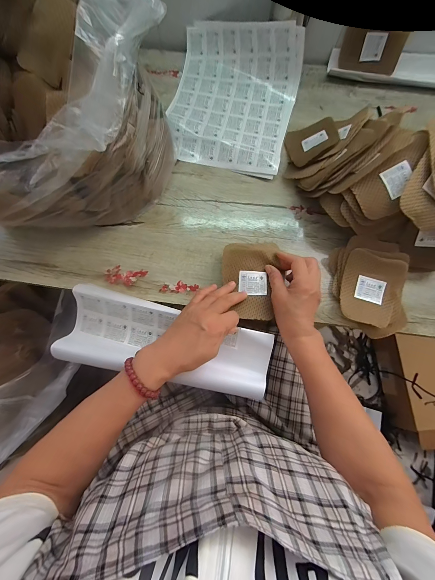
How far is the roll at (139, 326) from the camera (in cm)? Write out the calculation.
Edges: (54, 341), (266, 385)
Actual size ≈ 35.2 cm
Size in the image = √((266 − 54)² + (385 − 341)²) = 217 px
Focal length ≈ 250 px
Distance = focal length × actual size / size in the image = 250 × 35.2 / 217 = 40.6 cm
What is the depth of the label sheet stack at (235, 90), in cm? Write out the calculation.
Edges: (235, 22), (235, 172)
Actual size ≈ 30.2 cm
Size in the image = 172 − 22 = 150 px
Distance = focal length × actual size / size in the image = 250 × 30.2 / 150 = 50.3 cm
